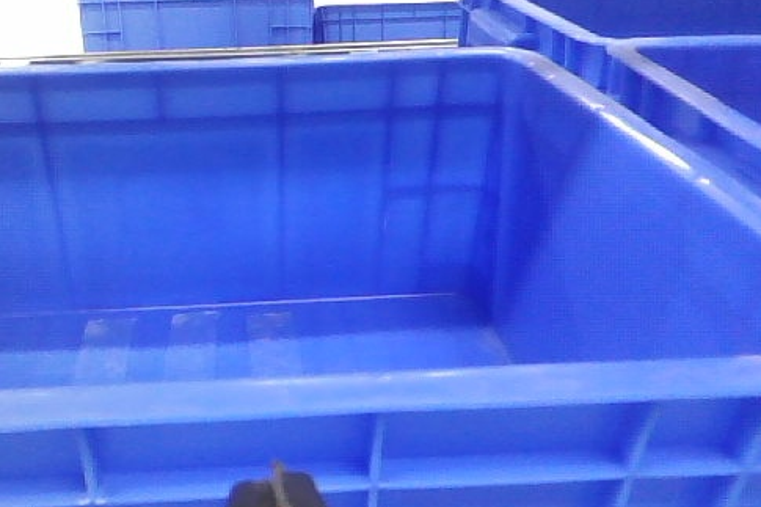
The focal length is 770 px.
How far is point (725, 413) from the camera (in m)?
0.177
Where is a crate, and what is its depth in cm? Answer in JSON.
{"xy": [254, 11], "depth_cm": 122.0}
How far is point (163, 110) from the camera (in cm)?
43.2
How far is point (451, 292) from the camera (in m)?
0.504
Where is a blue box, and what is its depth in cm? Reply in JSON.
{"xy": [418, 19], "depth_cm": 143.5}
